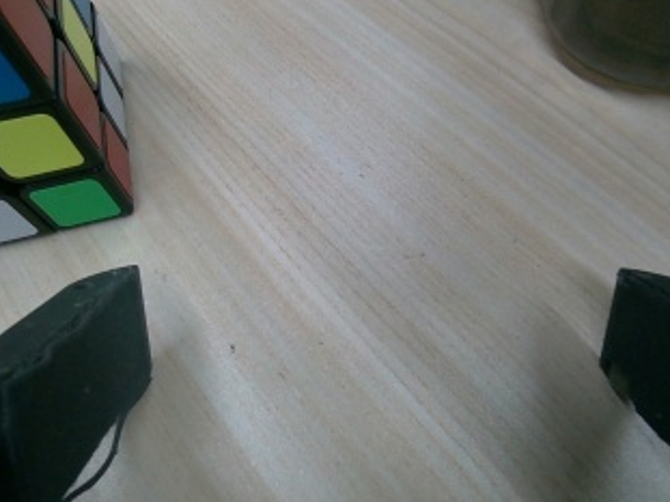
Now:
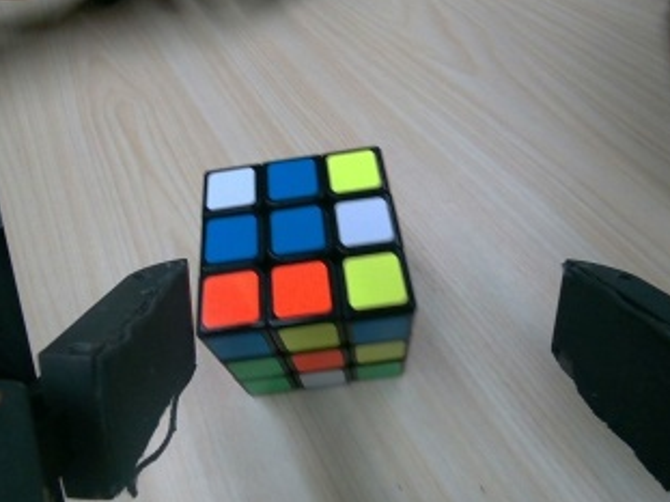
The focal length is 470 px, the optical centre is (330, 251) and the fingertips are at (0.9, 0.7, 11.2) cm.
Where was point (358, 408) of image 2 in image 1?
[62, 267]
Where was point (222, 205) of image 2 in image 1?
out of view
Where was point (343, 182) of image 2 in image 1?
out of view
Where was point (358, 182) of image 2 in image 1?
out of view
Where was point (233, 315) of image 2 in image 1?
out of view
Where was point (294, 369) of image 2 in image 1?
out of view
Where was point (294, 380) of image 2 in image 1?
out of view
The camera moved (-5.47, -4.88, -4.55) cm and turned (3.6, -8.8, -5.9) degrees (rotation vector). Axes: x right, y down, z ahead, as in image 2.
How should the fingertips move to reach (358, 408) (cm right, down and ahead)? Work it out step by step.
Same point in image 1: (62, 267)
Lens distortion: small
Corrected for the turn = (62, 267) rotated by (-3.6, 8.8, 5.9) degrees = (148, 272)
Disparity in x = 148 - 358 = -210 px
Pixels from centre = 148 - 330 = -182 px
Depth = (focal length * move right - pixels from centre * move ahead) / disparity = (470 * (-5.47) - (-182) * (-4.55)) / (-210) = (-2570.9 - 828.1) / (-210) = -3399 / (-210) = 16.2 cm
Right of the camera = (x - centre x) * depth / focal length = (358 - 330) * 16.2 / 470 = 1.0 cm
Down from the camera = (y - centre y) * depth / focal length = (408 - 251) * 16.2 / 470 = 5.4 cm
From the fingertips = (right, down, depth) - fingertips = (1.0, 5.4, 16.2) - (0.9, 0.7, 11.2) = (0.1, 4.7, 5.0) cm
Would closing now pinch that exact spot? no
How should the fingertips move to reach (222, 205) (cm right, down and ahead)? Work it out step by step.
Same point in image 1: out of view, so can't triangulate
Estimated depth: about 14.2 cm
Right of the camera = (x - centre x) * depth / focal length = (222 - 330) * 14.2 / 470 = -3.3 cm
Down from the camera = (y - centre y) * depth / focal length = (205 - 251) * 14.2 / 470 = -1.4 cm
From the fingertips = (right, down, depth) - fingertips = (-3.3, -1.4, 14.2) - (0.9, 0.7, 11.2) = (-4.2, -2.1, 3.0) cm
Would closing now pinch that exact spot? no
